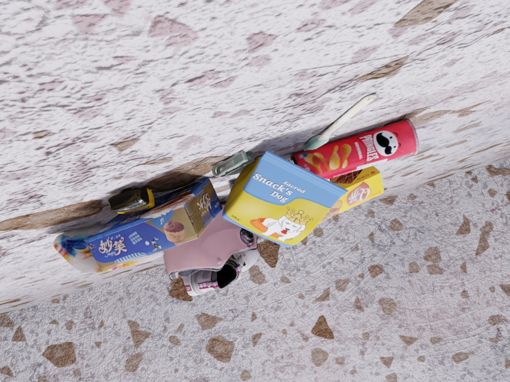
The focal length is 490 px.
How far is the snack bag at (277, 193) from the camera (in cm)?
87.6
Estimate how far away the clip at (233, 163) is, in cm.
81.9
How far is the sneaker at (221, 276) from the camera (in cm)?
132.4
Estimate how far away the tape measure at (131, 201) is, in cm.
82.0
